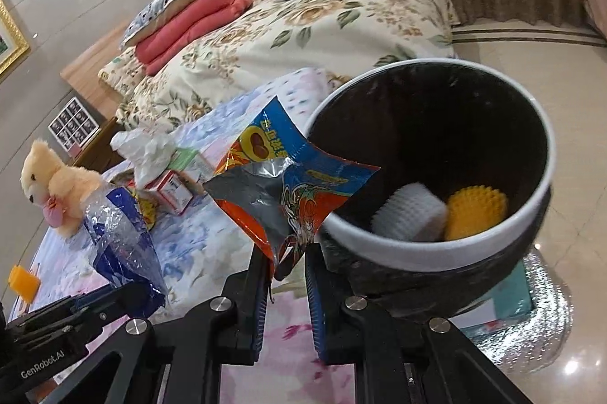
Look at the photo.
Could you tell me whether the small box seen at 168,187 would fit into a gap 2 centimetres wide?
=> No.
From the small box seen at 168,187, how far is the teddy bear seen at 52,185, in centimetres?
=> About 32.3 centimetres.
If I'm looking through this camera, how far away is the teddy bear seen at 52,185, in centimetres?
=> About 39.1 centimetres.
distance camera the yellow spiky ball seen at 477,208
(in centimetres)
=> About 21.4 centimetres.
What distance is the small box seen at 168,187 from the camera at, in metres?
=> About 0.292 metres.
